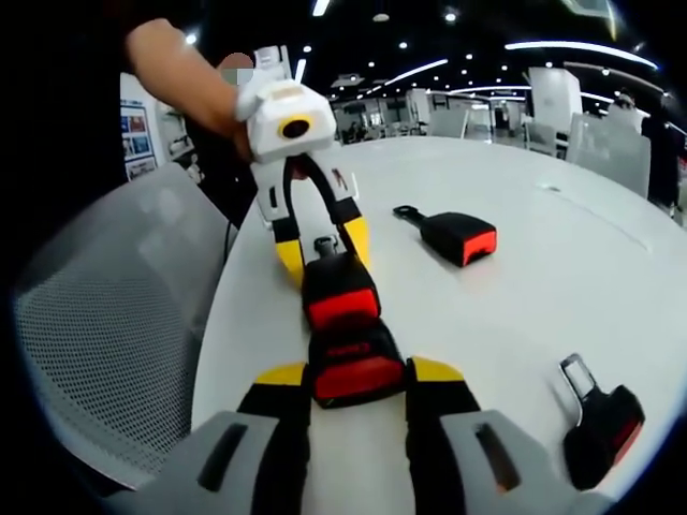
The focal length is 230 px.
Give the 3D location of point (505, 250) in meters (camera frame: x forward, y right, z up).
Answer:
(0.192, 0.157, 0.013)

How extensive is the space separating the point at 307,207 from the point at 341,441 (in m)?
0.372

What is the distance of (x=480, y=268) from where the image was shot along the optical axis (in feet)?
0.585

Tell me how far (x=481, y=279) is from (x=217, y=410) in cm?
22.3

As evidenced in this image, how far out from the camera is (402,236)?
25.0 cm

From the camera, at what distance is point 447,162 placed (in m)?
0.559

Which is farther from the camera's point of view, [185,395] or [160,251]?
[160,251]

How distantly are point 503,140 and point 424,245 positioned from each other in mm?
6093

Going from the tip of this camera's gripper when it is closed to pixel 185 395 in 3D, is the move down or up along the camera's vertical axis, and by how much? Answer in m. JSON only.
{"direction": "down", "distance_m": 0.046}

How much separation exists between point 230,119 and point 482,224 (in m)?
0.271

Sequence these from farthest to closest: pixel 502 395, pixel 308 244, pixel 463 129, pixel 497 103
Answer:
pixel 497 103
pixel 463 129
pixel 308 244
pixel 502 395

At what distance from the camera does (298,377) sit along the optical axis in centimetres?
9.1

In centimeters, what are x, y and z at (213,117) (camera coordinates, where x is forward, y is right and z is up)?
(17.1, -14.8, 15.6)

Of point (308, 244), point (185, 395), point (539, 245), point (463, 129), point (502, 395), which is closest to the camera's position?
point (502, 395)

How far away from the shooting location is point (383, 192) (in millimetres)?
396

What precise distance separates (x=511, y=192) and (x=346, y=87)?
6385 millimetres

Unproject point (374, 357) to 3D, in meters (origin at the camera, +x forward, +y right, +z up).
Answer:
(0.104, 0.011, -0.046)

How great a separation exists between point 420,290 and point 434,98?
6.861 metres

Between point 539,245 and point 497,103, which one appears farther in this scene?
point 497,103

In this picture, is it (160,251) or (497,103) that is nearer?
(160,251)

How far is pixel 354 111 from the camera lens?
5.195m

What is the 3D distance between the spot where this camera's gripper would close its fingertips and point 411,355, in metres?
0.033

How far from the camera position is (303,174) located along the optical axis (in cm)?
22.0

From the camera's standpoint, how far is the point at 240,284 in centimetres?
22.7

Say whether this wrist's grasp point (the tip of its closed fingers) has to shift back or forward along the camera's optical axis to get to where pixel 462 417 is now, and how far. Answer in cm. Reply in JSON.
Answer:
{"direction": "back", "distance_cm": 7.1}

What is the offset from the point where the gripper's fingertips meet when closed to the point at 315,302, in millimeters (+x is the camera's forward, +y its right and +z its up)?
(13, -26, 38)

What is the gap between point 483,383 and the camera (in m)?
0.099
